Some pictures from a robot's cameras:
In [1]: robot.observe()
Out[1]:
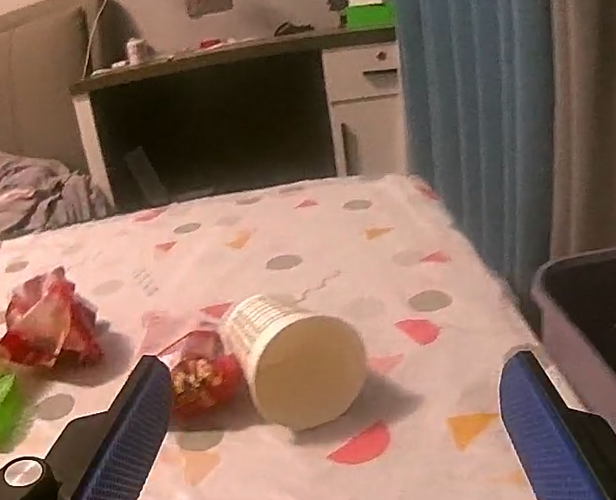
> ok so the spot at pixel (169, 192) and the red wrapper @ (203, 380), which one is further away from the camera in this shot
From the camera's viewpoint, the farther of the spot at pixel (169, 192) and the red wrapper @ (203, 380) is the spot at pixel (169, 192).
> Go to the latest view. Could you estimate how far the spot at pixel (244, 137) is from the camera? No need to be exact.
Seen from the camera, the spot at pixel (244, 137) lies at a depth of 1.70m.
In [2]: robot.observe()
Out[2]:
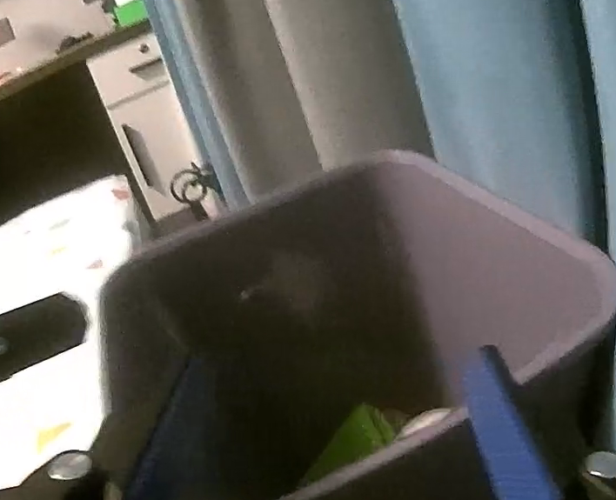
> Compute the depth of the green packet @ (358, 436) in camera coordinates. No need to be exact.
Relative to the camera, the green packet @ (358, 436) sits at a depth of 0.43m.
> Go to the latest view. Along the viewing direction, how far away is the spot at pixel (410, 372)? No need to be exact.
Relative to the camera, the spot at pixel (410, 372) sits at a depth of 0.46m.
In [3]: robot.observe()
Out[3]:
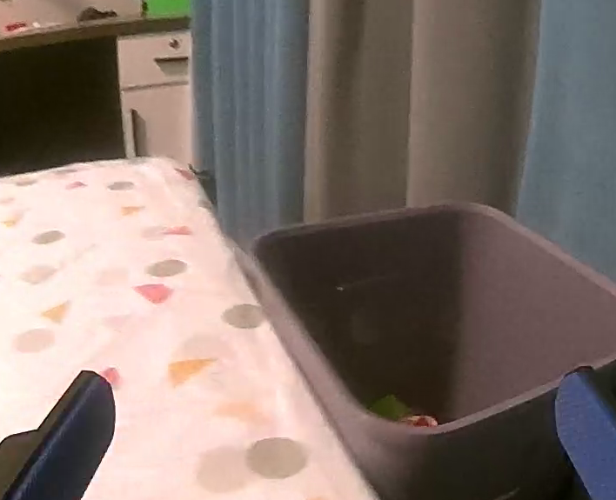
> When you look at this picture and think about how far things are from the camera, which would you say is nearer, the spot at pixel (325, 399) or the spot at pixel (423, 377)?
Of the spot at pixel (325, 399) and the spot at pixel (423, 377), nearest the camera position is the spot at pixel (325, 399).
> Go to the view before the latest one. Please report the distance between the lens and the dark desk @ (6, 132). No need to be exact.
Judging by eye, the dark desk @ (6, 132) is 1.50m from the camera.
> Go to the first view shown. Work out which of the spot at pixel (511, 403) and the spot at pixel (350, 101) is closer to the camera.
Weighing the spot at pixel (511, 403) against the spot at pixel (350, 101) for camera distance, the nearer is the spot at pixel (511, 403).
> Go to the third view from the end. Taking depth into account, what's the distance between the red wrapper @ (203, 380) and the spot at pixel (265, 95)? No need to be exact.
The red wrapper @ (203, 380) and the spot at pixel (265, 95) are 1.41m apart.
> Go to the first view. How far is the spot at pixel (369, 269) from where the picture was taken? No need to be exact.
Seen from the camera, the spot at pixel (369, 269) lies at a depth of 0.47m.
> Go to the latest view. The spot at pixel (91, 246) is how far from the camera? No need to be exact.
The distance between the camera and the spot at pixel (91, 246) comes out to 0.48m.
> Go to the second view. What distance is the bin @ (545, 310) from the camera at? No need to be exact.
The camera is separated from the bin @ (545, 310) by 0.26m.
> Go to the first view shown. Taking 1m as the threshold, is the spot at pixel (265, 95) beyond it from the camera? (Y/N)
Y
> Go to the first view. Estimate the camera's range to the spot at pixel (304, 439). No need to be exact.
The range from the camera to the spot at pixel (304, 439) is 0.29m.
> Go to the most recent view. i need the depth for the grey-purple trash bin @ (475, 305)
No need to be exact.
In camera coordinates, the grey-purple trash bin @ (475, 305) has a depth of 0.49m.
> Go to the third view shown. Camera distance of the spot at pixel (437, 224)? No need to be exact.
The spot at pixel (437, 224) lies at roughly 0.47m from the camera.
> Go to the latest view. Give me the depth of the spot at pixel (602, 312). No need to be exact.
Seen from the camera, the spot at pixel (602, 312) lies at a depth of 0.35m.
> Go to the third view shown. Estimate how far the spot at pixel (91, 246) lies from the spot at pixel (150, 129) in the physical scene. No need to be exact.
The spot at pixel (150, 129) and the spot at pixel (91, 246) are 1.07m apart.
